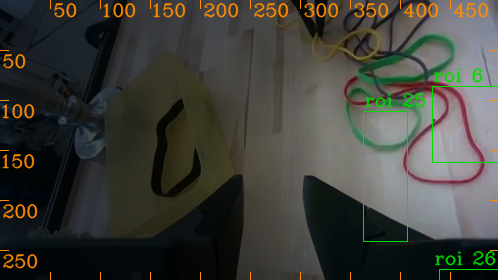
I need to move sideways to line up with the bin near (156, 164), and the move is 13.3 cm to the left.
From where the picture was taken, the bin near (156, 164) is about 32.6 cm away.
